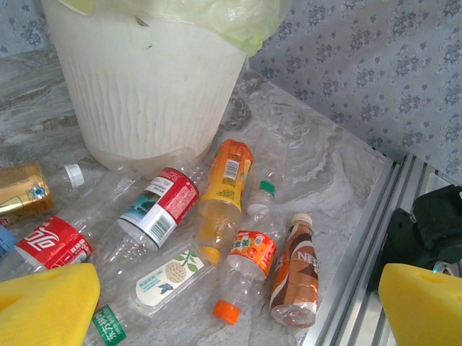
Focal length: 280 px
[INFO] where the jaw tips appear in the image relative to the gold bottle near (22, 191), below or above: Below
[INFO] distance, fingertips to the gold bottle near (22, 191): 33.8 centimeters
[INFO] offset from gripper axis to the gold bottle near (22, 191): Left: 24.9 centimeters, down: 8.6 centimeters
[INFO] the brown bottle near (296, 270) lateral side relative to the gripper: Right
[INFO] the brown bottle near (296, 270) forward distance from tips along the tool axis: 20.0 centimeters
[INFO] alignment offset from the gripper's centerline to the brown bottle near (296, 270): Right: 7.4 centimeters, down: 19.2 centimeters
